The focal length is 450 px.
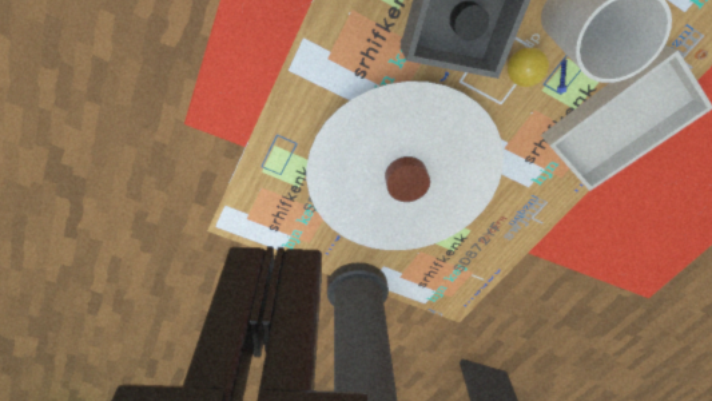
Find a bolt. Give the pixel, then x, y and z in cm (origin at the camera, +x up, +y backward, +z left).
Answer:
(563,78), at (13.3, -49.4, -22.5)

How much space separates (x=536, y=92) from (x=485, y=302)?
5.355ft

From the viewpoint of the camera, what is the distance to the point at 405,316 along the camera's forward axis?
202.1cm

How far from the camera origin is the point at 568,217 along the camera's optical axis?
2.021ft

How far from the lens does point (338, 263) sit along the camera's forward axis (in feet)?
2.105

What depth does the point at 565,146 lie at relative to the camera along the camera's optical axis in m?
0.548

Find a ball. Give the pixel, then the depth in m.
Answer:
(528,67), 0.453 m

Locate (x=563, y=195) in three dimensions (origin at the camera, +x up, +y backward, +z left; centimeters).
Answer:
(0.6, -59.4, -26.8)

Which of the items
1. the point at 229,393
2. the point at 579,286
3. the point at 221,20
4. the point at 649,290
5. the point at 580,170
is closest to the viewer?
the point at 229,393

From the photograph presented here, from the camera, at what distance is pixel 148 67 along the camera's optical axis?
1.322 m

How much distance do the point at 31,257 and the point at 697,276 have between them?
8.988ft

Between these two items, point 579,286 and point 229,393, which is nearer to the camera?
point 229,393

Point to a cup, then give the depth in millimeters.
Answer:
(611, 32), 433 millimeters

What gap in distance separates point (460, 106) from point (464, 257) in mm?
242

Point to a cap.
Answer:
(469, 20)

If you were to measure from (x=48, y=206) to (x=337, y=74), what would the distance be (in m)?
1.568

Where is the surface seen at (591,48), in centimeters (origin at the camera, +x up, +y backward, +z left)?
(14.7, -44.1, -22.8)

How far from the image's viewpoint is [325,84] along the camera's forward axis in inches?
19.25

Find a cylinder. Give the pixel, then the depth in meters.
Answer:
(406,179), 0.535 meters

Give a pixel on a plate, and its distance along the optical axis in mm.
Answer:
(389, 137), 526 mm

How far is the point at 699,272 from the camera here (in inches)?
76.90

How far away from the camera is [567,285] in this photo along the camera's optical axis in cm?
196.0

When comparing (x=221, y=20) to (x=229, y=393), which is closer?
(x=229, y=393)
